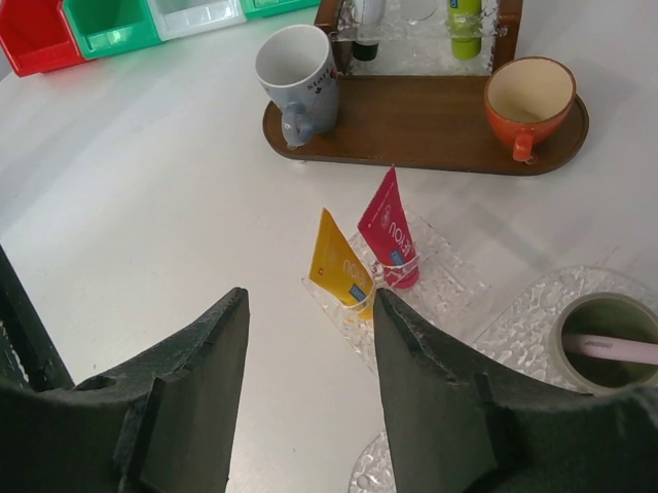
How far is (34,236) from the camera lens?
0.537 metres

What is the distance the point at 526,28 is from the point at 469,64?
0.077 metres

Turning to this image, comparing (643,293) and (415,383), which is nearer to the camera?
(415,383)

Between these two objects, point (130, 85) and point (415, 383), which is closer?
point (415, 383)

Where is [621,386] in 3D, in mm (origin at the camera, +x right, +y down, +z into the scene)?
(187, 90, 286)

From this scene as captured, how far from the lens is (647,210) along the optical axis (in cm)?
36.6

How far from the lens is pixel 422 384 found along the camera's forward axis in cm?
8.4

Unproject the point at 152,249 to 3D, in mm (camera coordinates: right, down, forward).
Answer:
(-194, 3, 481)

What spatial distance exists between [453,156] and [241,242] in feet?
0.733

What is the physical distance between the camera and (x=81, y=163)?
56.1cm

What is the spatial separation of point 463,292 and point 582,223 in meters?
0.114

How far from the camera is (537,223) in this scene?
385 mm

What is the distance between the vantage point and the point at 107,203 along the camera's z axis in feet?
1.720

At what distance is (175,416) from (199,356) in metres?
0.021

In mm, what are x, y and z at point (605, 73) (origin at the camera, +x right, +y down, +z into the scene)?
(259, -163, 419)

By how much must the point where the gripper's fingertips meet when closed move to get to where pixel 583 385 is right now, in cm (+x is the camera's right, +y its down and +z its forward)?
(17.0, 7.3, 13.9)

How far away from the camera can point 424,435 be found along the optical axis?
8.2 cm

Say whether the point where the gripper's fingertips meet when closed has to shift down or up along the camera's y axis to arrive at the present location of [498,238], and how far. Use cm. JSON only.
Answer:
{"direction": "up", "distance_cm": 2.4}

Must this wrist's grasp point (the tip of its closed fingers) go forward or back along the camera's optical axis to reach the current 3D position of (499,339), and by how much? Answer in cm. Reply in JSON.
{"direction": "forward", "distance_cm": 21.0}

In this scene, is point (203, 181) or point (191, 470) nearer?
point (191, 470)

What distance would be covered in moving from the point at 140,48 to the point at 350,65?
0.326 meters

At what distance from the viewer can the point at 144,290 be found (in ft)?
1.525

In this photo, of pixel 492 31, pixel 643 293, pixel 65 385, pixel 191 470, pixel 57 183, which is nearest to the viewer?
pixel 191 470

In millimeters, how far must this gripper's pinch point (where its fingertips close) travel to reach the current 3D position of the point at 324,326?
257

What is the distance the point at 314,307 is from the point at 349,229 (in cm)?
8.2

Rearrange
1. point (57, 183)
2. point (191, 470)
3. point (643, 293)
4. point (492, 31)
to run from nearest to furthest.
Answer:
point (191, 470)
point (643, 293)
point (492, 31)
point (57, 183)

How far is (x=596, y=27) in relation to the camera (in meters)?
0.440
